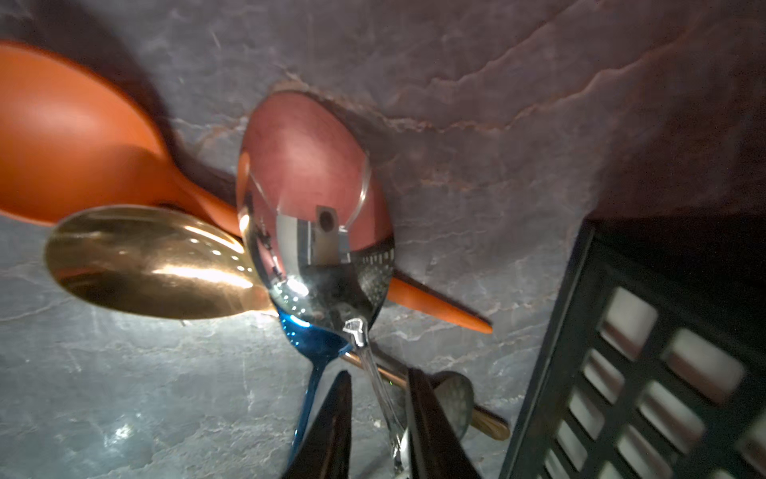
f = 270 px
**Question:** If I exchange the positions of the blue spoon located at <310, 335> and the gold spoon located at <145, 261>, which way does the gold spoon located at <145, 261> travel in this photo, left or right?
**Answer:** right

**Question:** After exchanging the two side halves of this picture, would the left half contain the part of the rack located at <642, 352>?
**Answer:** yes

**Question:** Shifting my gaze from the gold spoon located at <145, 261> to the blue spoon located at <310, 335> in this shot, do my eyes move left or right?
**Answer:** right

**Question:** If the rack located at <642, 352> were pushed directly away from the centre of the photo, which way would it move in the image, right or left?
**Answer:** right

